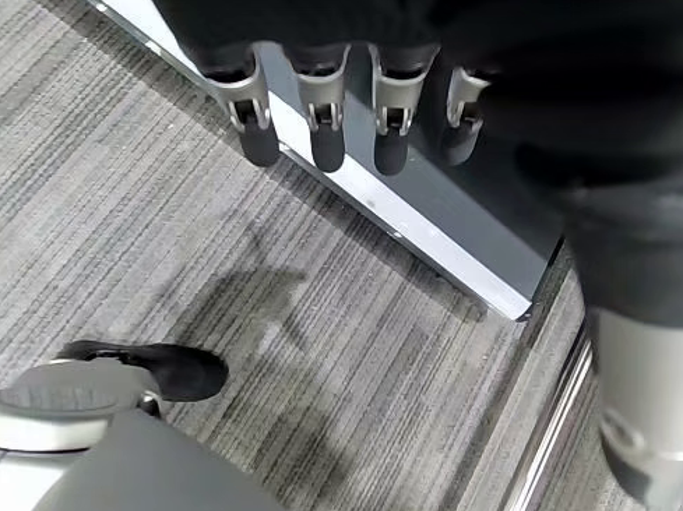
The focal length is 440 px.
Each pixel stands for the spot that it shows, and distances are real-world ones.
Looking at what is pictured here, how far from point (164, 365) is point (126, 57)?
1.304 ft

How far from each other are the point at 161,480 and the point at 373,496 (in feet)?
1.773

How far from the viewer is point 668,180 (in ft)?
0.160

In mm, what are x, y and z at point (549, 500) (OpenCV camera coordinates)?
(352, 416, 701)

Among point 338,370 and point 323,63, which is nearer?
point 323,63

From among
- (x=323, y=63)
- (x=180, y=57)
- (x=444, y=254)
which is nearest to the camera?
(x=323, y=63)

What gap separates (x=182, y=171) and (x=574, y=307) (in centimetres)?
69.0

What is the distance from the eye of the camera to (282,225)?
24.92 inches

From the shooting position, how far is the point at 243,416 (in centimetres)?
59.5

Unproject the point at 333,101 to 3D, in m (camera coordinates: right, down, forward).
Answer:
(-0.003, -0.055, 0.156)

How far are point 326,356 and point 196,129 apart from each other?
36.2cm

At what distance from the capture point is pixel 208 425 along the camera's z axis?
0.584 meters

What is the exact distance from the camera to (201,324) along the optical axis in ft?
1.947

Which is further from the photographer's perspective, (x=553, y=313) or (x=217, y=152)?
(x=553, y=313)

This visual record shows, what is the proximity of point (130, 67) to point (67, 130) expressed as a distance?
0.371 feet

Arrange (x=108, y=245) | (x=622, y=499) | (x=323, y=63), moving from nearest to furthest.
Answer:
(x=323, y=63) < (x=108, y=245) < (x=622, y=499)

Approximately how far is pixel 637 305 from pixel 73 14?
2.363 ft

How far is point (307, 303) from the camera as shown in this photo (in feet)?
2.072

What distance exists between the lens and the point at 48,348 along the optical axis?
21.59 inches

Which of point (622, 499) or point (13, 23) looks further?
point (622, 499)

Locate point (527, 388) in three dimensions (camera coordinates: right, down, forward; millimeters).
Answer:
(319, 230, 718)

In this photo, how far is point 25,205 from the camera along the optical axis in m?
0.557

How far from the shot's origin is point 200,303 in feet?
1.953
